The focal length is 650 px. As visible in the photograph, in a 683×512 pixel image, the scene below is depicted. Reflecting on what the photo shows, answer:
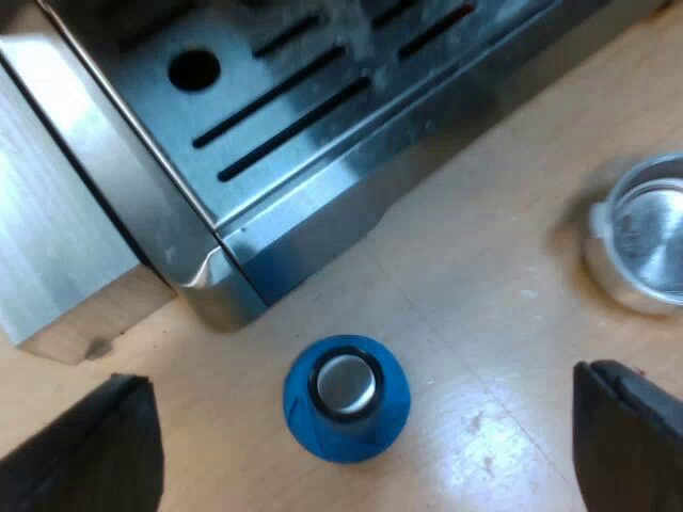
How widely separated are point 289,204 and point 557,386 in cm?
13.4

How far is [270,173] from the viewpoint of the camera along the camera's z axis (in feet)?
0.746

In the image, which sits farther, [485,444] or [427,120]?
[485,444]

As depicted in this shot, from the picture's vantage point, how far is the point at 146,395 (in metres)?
0.114

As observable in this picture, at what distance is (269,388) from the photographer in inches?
10.51

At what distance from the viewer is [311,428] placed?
0.816 ft

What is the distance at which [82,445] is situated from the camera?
0.091 m

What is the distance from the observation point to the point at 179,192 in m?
0.227

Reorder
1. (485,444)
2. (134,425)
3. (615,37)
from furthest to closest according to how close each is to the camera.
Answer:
1. (615,37)
2. (485,444)
3. (134,425)

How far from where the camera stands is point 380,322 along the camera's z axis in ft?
0.898

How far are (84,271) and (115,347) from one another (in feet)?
0.184

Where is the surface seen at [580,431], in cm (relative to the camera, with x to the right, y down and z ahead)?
(4.1, 2.9, 11.7)

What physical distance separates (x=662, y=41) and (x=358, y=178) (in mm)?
178

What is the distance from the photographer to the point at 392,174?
0.243 m

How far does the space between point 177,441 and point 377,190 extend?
0.421 feet

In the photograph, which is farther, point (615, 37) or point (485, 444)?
point (615, 37)

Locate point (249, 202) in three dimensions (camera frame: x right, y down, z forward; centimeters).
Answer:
(-3.5, -2.4, 22.5)

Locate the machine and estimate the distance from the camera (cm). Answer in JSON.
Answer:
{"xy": [320, 192], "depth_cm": 22.9}
